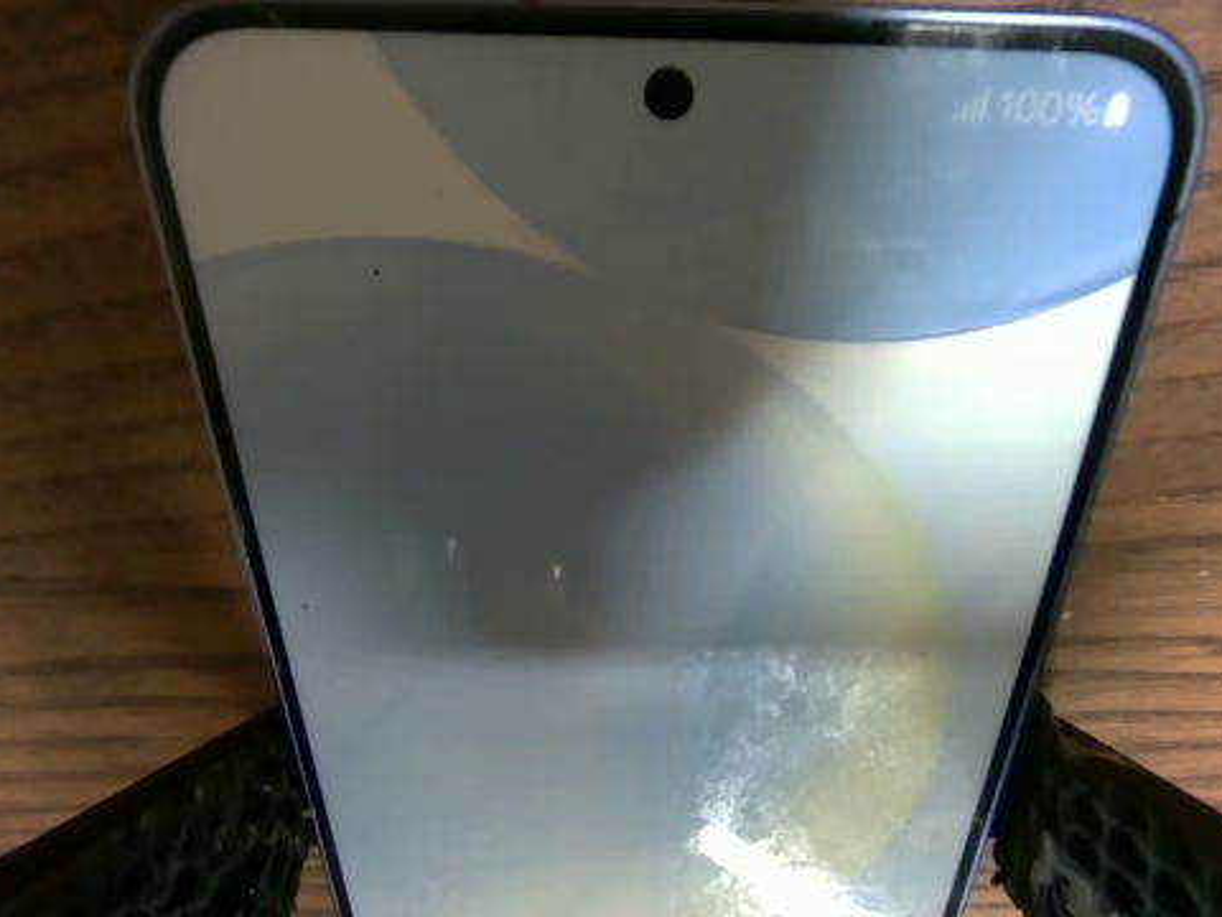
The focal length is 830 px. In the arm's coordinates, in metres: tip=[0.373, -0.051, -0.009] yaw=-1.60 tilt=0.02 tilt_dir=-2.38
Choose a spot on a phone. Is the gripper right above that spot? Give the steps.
Phone: at (668, 459)
Going straight down, the gripper lands at: (661, 752)
Error right in the image ≈ 0.001 m
Error up in the image ≈ 0.040 m
Image right, in the arm's axes = (cos(yaw), sin(yaw)) = (cos(-1.60), sin(-1.60)) = (-0.029, -1.000)
Image up, in the arm's axes = (-sin(yaw), cos(yaw)) = (1.000, -0.029)
Move = error right × image right + error up × image up = 0.001 × (-0.029, -1.000) + 0.040 × (1.000, -0.029) = (0.040, -0.002) m
Target = tip + move = (0.373, -0.051) + (0.040, -0.002) = (0.413, -0.053) m
Length of the move = √(0.040² + (-0.002)²) = 0.040 m
Lined up (within 0.02 m)? 0.040 ≥ 0.02, so no
